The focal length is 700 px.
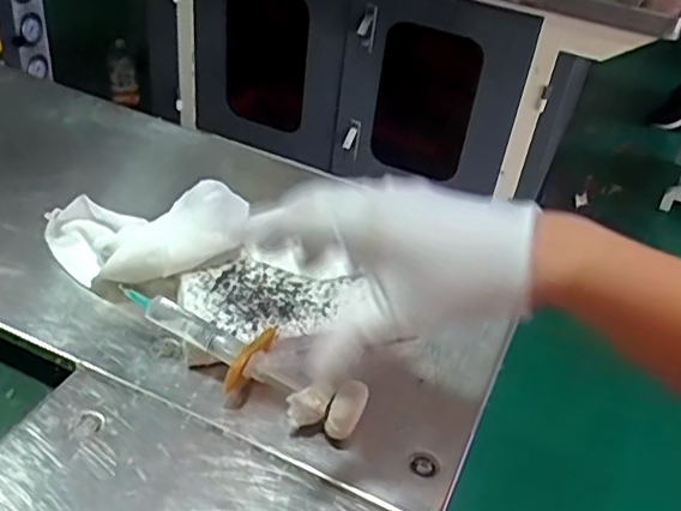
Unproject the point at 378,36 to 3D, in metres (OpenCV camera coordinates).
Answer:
(0.088, -0.508, 1.622)

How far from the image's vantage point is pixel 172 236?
490mm

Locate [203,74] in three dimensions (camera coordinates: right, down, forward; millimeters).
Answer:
(-363, -477, 1846)

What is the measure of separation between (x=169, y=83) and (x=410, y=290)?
1.765 meters

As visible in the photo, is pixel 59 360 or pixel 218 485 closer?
pixel 218 485

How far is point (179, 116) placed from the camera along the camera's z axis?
1.969 metres

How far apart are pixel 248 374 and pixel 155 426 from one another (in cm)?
6.1

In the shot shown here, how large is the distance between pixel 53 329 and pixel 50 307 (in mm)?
20

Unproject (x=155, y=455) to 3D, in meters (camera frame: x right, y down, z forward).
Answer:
(-0.104, 0.112, 0.392)

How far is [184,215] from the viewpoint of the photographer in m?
0.502

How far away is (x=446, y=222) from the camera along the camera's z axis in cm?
33.5

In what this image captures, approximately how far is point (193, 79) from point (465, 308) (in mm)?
1699

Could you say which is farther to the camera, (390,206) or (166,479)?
(166,479)

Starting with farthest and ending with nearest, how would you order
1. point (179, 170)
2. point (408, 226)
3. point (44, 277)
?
point (179, 170) → point (44, 277) → point (408, 226)

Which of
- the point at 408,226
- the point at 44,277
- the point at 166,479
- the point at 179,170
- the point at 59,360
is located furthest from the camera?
the point at 179,170

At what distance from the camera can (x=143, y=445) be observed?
395mm

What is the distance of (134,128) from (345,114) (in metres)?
1.113

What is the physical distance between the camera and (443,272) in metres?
0.330

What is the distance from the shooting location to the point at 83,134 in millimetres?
670

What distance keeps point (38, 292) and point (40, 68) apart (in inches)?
56.58

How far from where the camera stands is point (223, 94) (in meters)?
1.839

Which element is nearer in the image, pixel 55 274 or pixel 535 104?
pixel 55 274

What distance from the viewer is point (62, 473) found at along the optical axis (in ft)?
1.234
